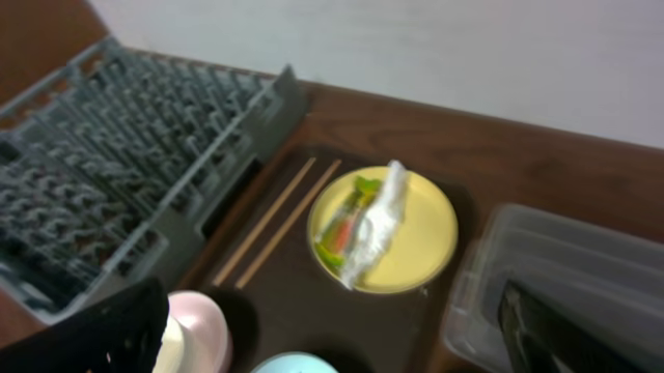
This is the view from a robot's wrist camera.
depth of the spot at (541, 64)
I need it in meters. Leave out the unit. 0.445
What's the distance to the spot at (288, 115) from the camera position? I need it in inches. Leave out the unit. 22.9
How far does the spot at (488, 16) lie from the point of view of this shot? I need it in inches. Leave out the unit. 17.0
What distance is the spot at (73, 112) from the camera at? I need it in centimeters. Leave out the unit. 69.2
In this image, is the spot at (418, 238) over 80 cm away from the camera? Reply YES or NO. NO
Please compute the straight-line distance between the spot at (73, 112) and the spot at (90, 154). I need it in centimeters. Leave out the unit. 14.3
